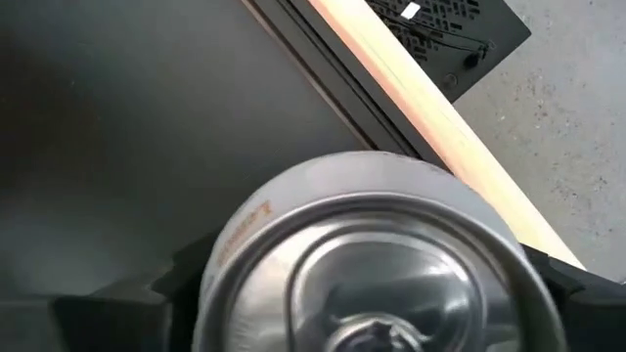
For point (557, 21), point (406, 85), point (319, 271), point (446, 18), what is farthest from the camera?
point (557, 21)

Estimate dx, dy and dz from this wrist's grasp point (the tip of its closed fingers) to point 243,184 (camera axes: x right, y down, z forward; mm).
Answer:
(-52, -15, 66)

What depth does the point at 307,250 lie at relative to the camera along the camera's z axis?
65mm

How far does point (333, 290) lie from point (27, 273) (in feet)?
0.71

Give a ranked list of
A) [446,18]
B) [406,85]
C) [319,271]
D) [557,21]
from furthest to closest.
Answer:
[557,21]
[446,18]
[406,85]
[319,271]

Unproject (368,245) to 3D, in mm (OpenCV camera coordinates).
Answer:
(10, 14, 64)

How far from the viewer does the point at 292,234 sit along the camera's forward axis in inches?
2.55

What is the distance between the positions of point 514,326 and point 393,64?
0.419 feet

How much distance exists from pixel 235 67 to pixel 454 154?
0.12 meters

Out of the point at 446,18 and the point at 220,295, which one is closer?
the point at 220,295

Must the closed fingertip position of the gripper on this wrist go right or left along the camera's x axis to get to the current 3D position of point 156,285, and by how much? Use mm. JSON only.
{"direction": "left", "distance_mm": 43}

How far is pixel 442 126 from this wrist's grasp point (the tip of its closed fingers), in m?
0.08

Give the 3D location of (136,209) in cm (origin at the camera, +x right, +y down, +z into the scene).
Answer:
(-10.4, 1.8, 18.0)

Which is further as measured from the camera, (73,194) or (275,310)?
(73,194)

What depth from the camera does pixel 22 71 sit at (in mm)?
181

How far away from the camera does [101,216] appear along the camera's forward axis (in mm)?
181

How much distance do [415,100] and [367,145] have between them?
3.2 cm

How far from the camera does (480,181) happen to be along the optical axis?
0.512ft

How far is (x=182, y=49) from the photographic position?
175 mm

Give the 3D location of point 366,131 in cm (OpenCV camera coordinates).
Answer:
(2.4, -2.3, 16.1)

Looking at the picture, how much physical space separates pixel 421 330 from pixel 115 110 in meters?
0.19

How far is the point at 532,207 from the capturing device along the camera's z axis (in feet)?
0.52

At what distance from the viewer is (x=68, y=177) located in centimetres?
18.2

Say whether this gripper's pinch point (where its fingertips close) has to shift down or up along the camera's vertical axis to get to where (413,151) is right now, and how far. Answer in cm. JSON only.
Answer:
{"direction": "up", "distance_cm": 3.2}

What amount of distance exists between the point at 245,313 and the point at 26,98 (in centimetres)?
20.6

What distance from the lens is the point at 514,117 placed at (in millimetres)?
926

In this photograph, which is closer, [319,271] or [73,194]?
[319,271]
